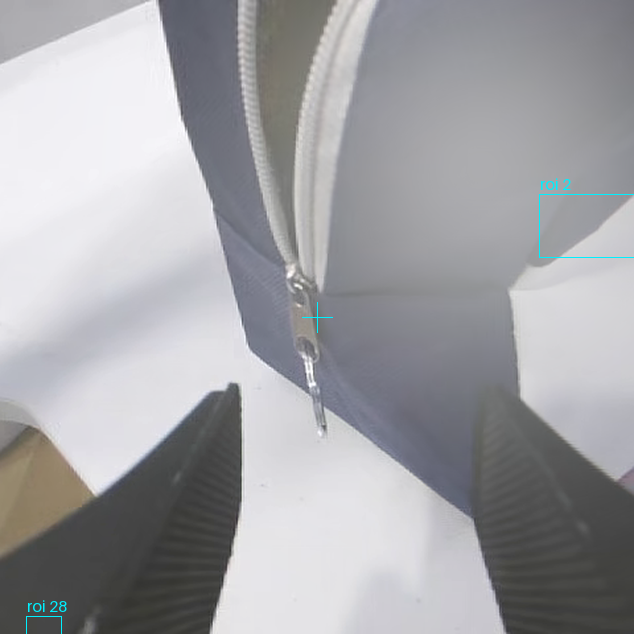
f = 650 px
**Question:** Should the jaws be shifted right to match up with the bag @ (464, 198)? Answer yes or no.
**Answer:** Yes

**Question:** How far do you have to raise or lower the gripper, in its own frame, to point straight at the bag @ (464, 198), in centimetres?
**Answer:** 3.8 cm up

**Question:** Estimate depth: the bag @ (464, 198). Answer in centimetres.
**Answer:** Roughly 12.3 cm

